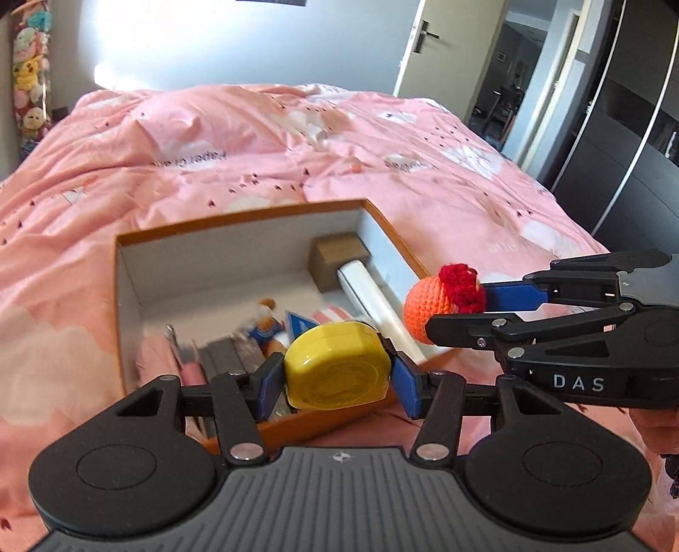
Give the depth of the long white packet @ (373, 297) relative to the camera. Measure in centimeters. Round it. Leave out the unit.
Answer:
36
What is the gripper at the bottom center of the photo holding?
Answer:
It is holding a round yellow object with a dark edge.
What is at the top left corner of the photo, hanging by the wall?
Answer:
A clear hanging holder full of plush toys
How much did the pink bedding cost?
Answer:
The photo can't tell us what the bedding cost.
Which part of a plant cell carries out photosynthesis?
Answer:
The chloroplast
